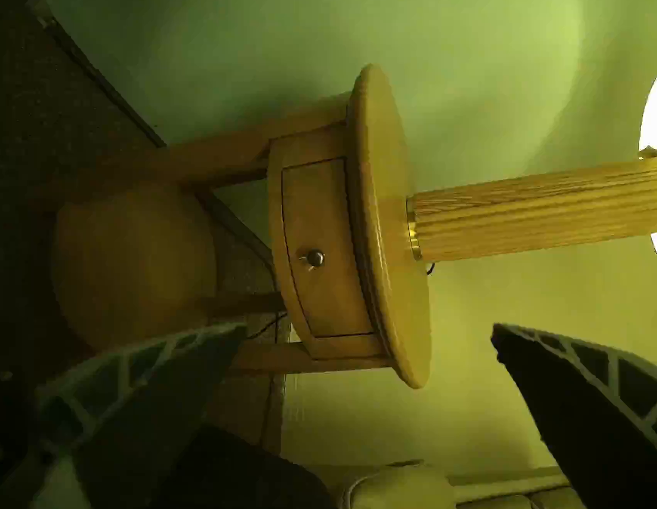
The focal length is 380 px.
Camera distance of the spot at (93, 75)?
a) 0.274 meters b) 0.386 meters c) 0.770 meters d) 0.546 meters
c) 0.770 meters
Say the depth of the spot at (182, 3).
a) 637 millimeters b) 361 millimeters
a) 637 millimeters
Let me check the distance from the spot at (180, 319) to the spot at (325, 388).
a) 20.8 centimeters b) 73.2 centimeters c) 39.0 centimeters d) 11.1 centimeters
b) 73.2 centimeters
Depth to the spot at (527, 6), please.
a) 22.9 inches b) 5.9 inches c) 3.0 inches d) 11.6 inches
a) 22.9 inches
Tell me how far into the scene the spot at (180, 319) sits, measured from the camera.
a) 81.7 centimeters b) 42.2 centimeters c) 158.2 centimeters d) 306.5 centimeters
a) 81.7 centimeters
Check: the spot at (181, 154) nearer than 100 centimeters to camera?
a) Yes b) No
a) Yes
